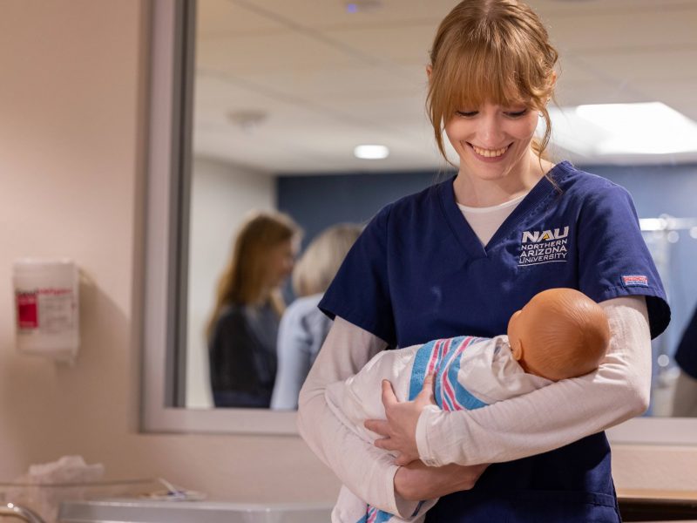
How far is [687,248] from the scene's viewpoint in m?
5.07

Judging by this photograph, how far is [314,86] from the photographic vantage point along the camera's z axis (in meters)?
5.04

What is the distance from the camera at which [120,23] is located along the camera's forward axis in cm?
232

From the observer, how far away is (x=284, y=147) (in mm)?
6840

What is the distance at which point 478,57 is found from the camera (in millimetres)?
1282

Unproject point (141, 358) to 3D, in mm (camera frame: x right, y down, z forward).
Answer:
(-450, 211, 2307)

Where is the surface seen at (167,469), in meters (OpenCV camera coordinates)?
(-0.38, 0.44, 2.24)

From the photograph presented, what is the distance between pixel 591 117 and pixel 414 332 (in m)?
2.49

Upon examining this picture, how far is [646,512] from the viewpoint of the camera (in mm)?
1765

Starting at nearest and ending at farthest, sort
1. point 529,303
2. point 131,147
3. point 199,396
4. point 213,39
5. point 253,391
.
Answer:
point 529,303, point 131,147, point 213,39, point 253,391, point 199,396

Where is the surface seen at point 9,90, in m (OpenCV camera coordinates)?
(-0.76, -0.39, 2.39)

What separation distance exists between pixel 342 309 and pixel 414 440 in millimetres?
290

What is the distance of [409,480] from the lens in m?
1.25

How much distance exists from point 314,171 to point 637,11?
475 centimetres

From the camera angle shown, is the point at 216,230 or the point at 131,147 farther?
the point at 216,230

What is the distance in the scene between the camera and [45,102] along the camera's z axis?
2.36 metres

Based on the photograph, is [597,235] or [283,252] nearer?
[597,235]

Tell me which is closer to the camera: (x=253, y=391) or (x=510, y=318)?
(x=510, y=318)

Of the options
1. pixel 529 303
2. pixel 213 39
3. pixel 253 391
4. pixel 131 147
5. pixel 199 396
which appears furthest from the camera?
pixel 199 396

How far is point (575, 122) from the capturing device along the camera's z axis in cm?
332

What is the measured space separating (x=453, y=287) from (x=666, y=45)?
1989 millimetres

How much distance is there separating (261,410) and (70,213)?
0.61 m

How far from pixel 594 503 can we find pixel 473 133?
0.47 meters
